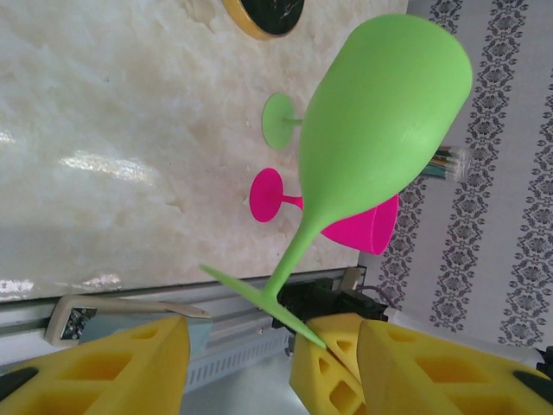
* **the stem at (308, 229) from gripper fingertips:** 9.0 cm
